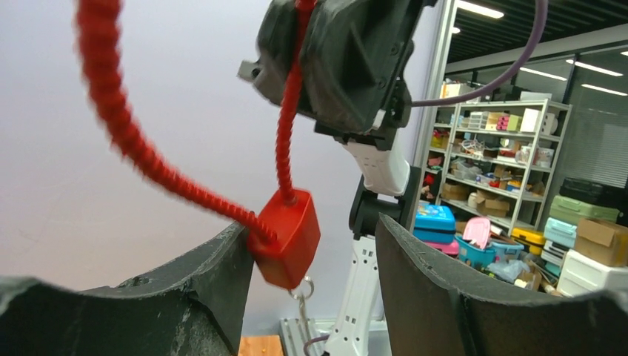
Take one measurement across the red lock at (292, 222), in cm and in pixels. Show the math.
Real span ≈ 4.1 cm
Edges: (265, 279), (308, 191)
Span in the image = √((308 − 265)² + (279 − 191)²) = 98 px
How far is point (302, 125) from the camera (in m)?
0.73
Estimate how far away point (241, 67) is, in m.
0.17
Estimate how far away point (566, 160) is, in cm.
374.3
